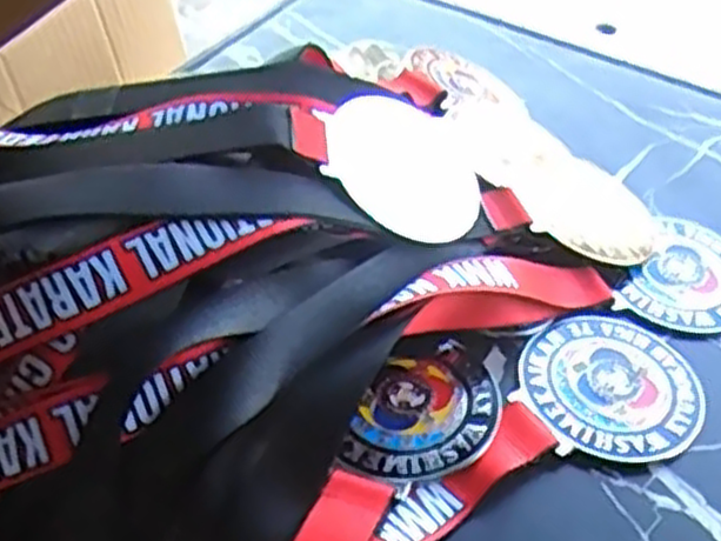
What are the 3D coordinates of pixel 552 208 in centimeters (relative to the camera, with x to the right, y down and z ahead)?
(9.1, -2.9, 41.7)

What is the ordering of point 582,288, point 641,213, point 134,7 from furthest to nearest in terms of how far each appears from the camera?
1. point 134,7
2. point 641,213
3. point 582,288

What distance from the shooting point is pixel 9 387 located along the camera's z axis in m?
0.324

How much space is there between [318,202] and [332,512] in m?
0.123

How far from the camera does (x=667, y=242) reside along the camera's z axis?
0.429 meters

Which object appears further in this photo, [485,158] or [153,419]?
[485,158]

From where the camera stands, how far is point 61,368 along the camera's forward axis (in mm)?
320

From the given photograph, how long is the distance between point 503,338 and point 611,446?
0.067 meters

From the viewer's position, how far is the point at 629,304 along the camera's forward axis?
40.0 centimetres

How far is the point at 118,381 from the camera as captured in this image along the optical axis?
0.315 metres

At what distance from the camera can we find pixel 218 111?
1.226ft

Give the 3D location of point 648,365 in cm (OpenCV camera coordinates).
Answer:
(12.3, 4.0, 37.3)

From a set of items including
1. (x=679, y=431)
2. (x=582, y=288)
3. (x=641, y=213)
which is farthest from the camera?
(x=641, y=213)

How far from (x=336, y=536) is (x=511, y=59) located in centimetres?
33.8

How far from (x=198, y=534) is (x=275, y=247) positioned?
0.109 meters

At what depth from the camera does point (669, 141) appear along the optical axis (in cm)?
49.4

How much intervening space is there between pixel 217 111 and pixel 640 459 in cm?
22.1

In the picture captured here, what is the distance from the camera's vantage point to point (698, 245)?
430 millimetres

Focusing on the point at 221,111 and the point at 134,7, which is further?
the point at 134,7

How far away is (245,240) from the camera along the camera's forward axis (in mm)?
336

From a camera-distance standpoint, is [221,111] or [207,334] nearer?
[207,334]

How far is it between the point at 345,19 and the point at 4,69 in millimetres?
218

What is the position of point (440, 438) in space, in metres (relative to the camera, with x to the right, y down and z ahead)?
(0.031, 0.064, 0.339)
